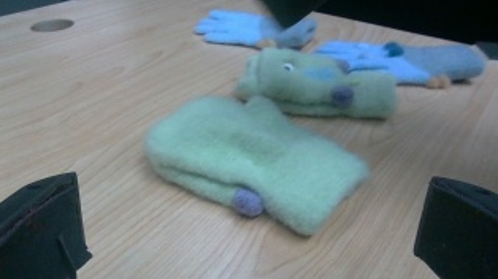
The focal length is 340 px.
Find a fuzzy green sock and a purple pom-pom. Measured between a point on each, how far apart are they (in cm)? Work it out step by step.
Fuzzy green sock: at (227, 148), depth ≈ 18.3 cm
Purple pom-pom: at (248, 205), depth ≈ 16.8 cm
Gap in the image plane ≈ 3.1 cm
Depth gap = 18.3 - 16.8 = 1.5 cm
Straight-line distance = √(gap in the image plane² + depth gap²) = √(3.1² + 1.5²) = 3.4 cm
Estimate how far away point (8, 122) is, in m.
0.244
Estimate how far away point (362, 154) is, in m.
0.216
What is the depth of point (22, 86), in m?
0.290
